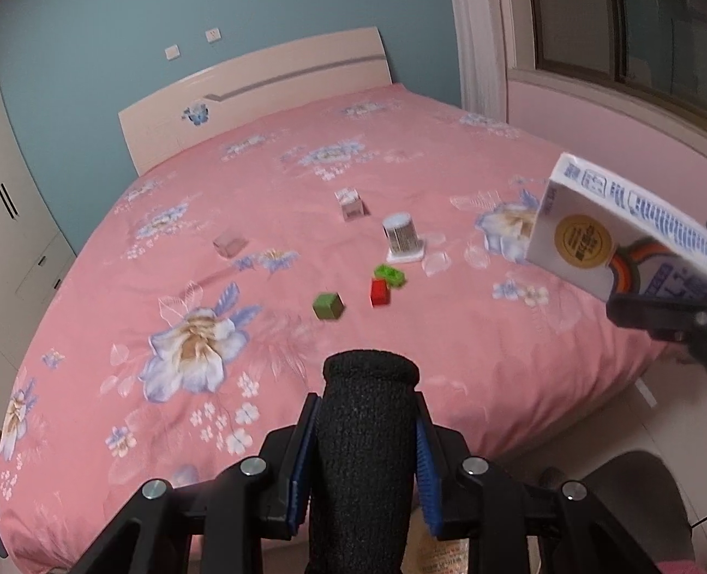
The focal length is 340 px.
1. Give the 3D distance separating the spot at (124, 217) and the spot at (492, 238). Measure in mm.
It comes to 1407 mm.
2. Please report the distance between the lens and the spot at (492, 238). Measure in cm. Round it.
That's 53 cm.
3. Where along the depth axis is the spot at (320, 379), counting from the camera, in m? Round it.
0.38 m from the camera.
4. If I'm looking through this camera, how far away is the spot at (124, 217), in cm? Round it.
118 cm, roughly.
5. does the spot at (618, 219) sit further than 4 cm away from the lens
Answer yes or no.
yes
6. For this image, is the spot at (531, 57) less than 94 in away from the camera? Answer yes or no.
yes
